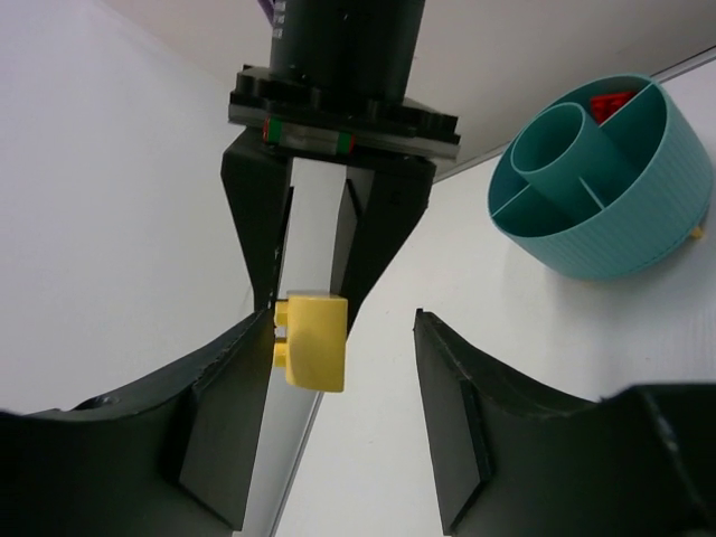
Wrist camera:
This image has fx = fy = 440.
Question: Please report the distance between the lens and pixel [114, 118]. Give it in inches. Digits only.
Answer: 24.7

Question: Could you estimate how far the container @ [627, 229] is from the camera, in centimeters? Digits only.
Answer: 30.0

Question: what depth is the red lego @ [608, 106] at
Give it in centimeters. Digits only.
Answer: 34.9

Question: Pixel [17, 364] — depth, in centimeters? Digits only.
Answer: 52.4

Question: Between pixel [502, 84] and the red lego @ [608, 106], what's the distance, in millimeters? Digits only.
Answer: 241

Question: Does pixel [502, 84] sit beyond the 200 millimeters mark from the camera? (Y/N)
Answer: Y.

